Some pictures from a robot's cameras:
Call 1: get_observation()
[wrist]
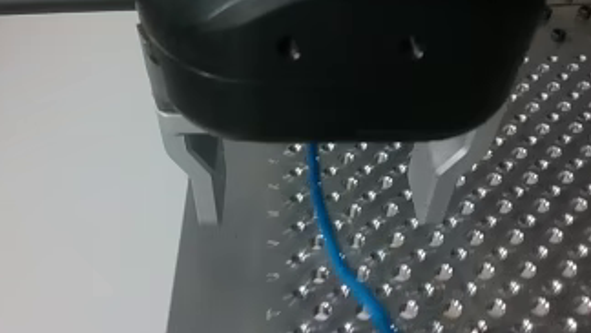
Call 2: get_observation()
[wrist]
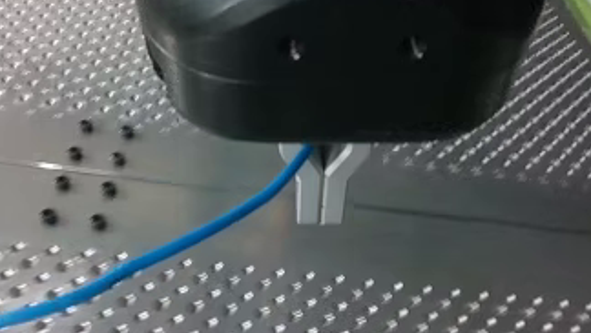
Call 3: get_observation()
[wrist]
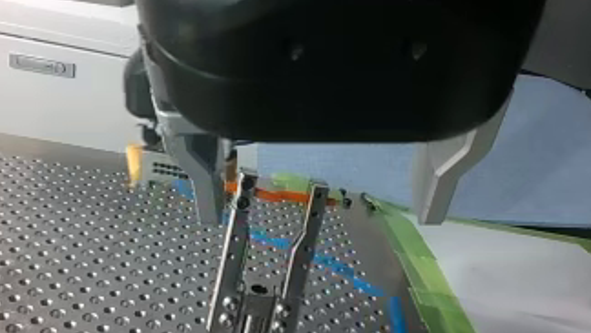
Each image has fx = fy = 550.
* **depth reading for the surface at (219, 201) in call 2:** 38.8 cm
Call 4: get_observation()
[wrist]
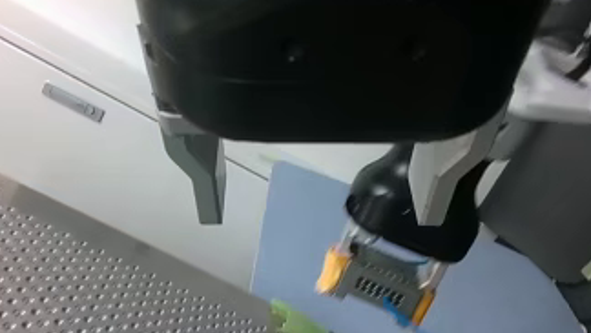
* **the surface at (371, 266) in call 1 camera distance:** 27.5 cm
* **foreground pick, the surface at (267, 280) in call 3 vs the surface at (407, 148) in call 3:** the surface at (267, 280) in call 3
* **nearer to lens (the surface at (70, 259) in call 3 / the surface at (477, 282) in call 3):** the surface at (70, 259) in call 3
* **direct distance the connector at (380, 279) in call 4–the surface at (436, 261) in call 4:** 3.4 cm
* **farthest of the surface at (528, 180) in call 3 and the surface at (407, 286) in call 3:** the surface at (528, 180) in call 3
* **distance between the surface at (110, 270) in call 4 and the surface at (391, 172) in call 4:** 37.4 cm
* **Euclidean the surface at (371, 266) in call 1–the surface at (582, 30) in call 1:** 26.9 cm
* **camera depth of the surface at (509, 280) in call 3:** 56.2 cm
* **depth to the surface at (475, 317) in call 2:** 36.1 cm
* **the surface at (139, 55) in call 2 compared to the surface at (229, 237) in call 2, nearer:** the surface at (229, 237) in call 2
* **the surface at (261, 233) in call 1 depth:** 29.1 cm
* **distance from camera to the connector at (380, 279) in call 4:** 31.3 cm
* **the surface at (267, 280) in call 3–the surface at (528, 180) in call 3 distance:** 52.8 cm
